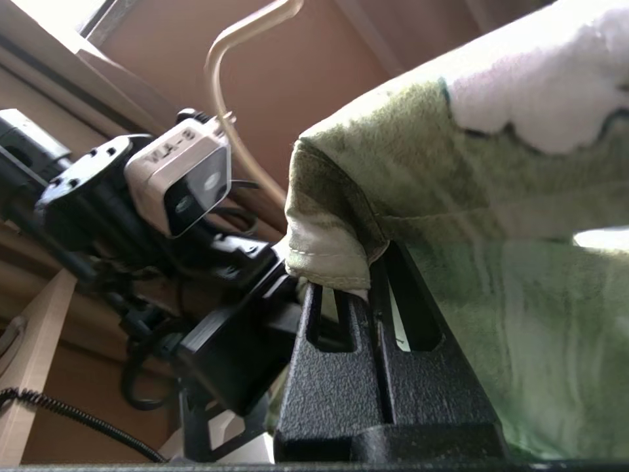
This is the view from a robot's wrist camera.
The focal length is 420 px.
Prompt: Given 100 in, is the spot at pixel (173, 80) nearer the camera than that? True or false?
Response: true

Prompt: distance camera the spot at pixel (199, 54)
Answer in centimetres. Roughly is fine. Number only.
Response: 145

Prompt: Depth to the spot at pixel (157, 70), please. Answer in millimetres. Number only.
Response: 1471

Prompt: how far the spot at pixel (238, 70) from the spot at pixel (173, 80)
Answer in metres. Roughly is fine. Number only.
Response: 0.23

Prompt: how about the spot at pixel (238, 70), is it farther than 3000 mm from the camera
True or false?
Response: false

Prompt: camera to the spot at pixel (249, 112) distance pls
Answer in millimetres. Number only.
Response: 1588

